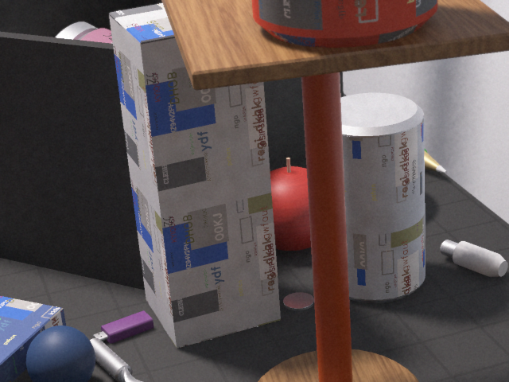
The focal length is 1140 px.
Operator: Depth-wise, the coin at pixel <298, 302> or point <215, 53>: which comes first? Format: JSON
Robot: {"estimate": "point <215, 53>"}
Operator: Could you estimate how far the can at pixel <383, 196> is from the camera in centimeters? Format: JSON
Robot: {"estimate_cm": 69.8}
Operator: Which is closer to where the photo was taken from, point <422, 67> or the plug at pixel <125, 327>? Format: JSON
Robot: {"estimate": "plug at pixel <125, 327>"}
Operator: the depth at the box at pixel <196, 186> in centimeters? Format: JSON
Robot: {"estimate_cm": 66.4}
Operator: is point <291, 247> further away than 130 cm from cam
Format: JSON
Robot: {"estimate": false}
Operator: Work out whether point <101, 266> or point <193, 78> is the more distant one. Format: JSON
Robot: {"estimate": "point <101, 266>"}
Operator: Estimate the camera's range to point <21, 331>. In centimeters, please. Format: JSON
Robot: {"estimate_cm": 68.3}
